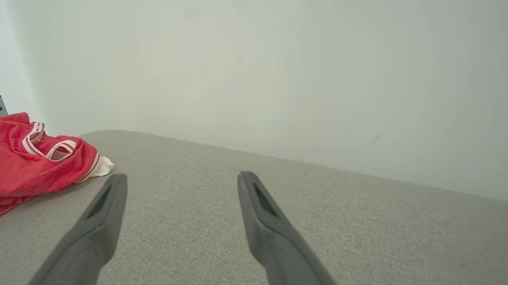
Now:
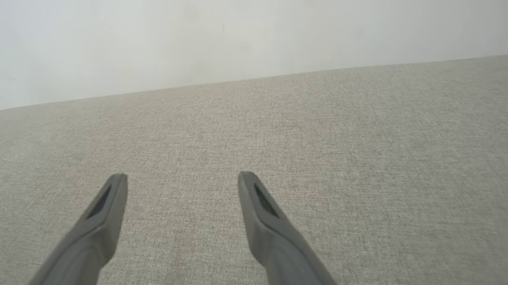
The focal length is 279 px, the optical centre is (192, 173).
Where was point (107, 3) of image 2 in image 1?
[253, 65]
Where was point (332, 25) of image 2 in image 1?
[481, 142]
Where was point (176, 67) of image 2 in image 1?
[298, 135]
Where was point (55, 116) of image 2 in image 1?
[193, 161]
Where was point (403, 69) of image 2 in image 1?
out of view
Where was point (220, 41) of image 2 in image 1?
[352, 124]
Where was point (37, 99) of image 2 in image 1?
[155, 125]
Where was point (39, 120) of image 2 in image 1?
[178, 160]
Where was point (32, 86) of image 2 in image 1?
[155, 113]
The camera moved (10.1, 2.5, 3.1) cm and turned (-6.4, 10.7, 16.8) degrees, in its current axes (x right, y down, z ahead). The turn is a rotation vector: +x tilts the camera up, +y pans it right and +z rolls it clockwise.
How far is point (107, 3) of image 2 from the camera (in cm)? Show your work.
Match in image 1: (253, 65)
Lens distortion: small
Corrected for the turn = (253, 65) rotated by (6.4, -10.7, -16.8) degrees = (163, 23)
Shift in x = 163 - 107 = 56 px
Pixels from centre = 163 - 192 = -29 px
Depth = (focal length · move right - pixels from centre · move ahead) / shift = (279 · 10.1 - (-29) · 3.1) / 56 = (2817.9 - (-89.9)) / 56 = 2907.8 / 56 = 51.9 cm
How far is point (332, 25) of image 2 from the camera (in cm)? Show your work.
Match in image 1: (481, 142)
Lens distortion: too large to triangulate
Estimated depth ≈ 44.4 cm
